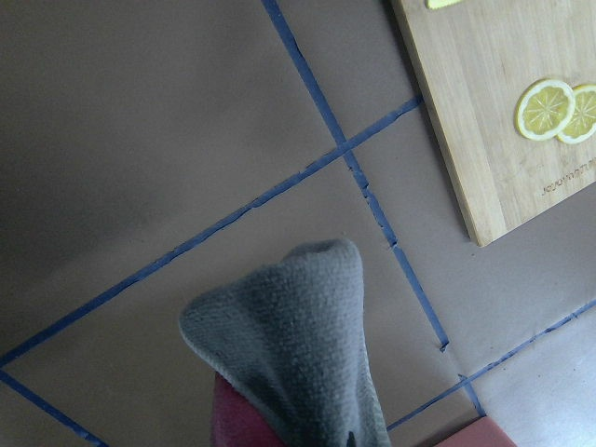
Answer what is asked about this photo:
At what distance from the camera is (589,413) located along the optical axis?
0.718m

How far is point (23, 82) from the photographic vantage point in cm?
32.0

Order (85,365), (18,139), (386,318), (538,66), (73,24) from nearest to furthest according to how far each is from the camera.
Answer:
(73,24), (18,139), (538,66), (85,365), (386,318)

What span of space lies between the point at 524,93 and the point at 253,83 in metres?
0.255

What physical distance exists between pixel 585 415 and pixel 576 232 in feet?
1.273

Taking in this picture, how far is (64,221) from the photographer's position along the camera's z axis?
37.1cm

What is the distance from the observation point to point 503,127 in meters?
0.420

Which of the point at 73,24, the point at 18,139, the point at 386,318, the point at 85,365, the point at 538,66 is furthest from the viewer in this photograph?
the point at 386,318

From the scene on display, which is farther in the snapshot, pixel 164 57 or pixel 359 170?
pixel 359 170

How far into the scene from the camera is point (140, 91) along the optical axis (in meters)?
0.342

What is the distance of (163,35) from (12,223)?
0.657ft

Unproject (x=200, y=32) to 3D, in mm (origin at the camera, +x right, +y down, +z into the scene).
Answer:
(-76, -150, 335)

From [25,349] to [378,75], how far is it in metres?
0.417

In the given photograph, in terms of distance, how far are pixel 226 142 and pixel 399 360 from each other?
35.2 centimetres

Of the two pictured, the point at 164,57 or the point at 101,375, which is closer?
the point at 164,57

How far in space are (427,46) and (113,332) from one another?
1.299ft

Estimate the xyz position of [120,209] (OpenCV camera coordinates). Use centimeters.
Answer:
(-15.5, -1.4, 37.9)

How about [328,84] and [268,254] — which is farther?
[268,254]

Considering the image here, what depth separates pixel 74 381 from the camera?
44.1 cm

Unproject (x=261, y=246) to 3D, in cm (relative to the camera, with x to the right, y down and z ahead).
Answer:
(-3.7, 2.0, 42.9)

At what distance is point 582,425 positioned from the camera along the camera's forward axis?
72.7cm

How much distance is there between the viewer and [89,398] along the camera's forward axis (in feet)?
1.491

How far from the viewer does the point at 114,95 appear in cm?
33.9
